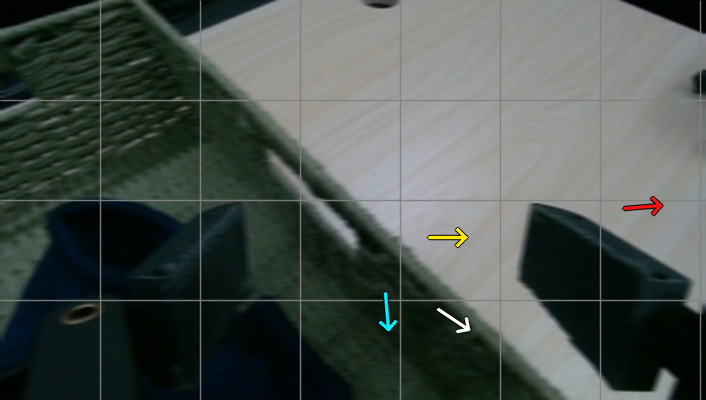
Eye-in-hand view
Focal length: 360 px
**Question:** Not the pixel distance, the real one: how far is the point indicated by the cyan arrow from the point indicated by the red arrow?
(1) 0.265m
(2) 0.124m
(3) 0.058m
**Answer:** (1)

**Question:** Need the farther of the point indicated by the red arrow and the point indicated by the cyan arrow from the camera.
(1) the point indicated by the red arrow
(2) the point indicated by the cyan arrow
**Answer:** (1)

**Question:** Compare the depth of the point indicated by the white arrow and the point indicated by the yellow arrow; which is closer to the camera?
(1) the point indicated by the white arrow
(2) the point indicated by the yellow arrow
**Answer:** (1)

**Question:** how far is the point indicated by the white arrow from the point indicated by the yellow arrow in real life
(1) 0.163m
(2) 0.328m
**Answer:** (1)

